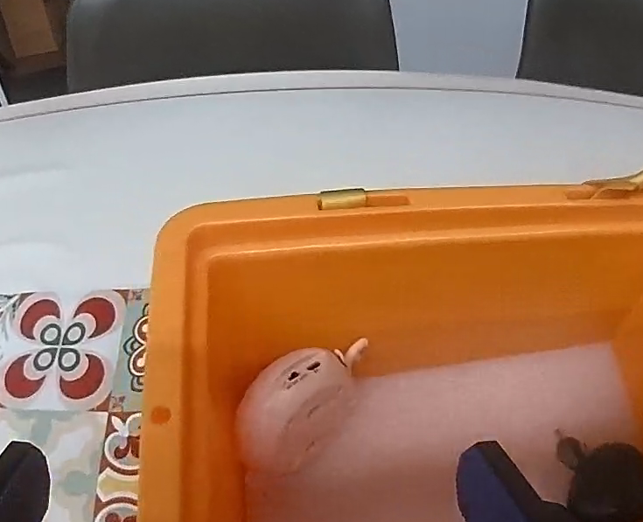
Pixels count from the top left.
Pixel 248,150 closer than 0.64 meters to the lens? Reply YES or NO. YES
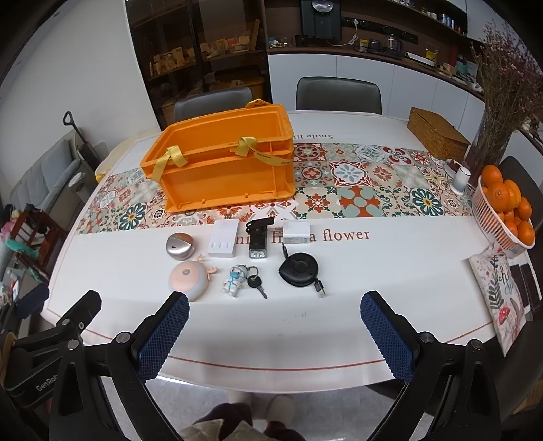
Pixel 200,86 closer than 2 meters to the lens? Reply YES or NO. YES
